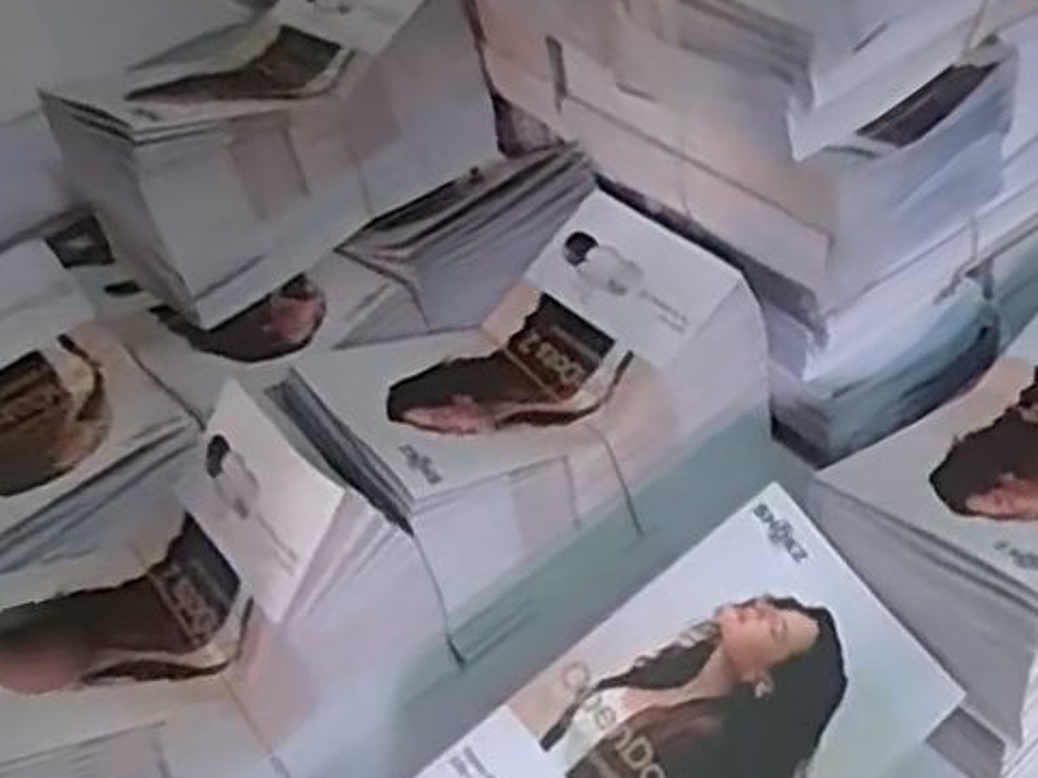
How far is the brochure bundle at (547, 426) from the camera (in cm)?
53.2
